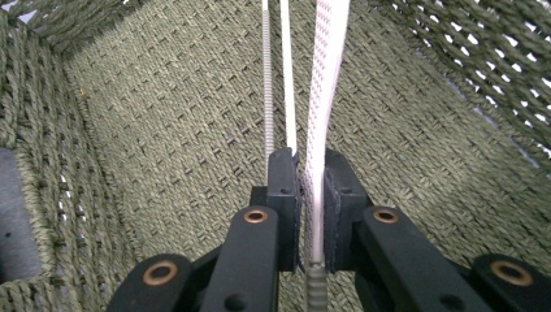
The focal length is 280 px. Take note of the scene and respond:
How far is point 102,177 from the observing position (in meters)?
0.220

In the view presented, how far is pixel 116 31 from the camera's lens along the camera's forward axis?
0.266 meters

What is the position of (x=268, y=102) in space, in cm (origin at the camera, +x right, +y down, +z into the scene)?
(-0.6, -4.0, 20.7)

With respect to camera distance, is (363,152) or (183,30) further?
(183,30)

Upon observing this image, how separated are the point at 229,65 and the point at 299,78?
0.060 meters

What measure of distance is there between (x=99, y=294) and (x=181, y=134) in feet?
0.392

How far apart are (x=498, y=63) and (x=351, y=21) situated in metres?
0.104

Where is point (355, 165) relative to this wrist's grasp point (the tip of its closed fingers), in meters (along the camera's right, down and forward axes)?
(0.043, -0.001, 0.074)

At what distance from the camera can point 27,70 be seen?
0.696 ft

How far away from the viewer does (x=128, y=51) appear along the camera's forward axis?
25.8 centimetres

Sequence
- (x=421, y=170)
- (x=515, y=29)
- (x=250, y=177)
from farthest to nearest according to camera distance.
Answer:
(x=250, y=177), (x=421, y=170), (x=515, y=29)

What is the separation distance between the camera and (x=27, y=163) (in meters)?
0.163

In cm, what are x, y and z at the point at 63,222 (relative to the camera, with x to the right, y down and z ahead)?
(-12.4, 3.9, 16.2)

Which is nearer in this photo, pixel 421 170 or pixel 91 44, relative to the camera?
pixel 421 170

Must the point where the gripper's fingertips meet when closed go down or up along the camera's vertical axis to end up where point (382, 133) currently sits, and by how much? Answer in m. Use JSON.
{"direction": "up", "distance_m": 0.023}

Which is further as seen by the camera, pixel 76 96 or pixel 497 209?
pixel 76 96

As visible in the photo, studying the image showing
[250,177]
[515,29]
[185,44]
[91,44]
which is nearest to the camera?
[515,29]

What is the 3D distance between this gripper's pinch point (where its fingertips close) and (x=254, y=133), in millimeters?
103

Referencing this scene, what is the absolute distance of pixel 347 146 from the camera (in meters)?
0.192

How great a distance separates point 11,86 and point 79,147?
56mm

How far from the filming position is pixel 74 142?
21.6 centimetres

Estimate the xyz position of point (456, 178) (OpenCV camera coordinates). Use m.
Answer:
(0.111, 0.014, 0.172)

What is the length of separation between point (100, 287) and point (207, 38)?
200 millimetres

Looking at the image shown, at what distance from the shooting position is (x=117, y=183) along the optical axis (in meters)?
0.225

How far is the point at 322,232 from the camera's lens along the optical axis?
8.8cm

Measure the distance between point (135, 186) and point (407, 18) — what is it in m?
0.234

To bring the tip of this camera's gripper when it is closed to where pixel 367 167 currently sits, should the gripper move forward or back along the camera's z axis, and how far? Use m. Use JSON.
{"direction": "forward", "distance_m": 0.072}
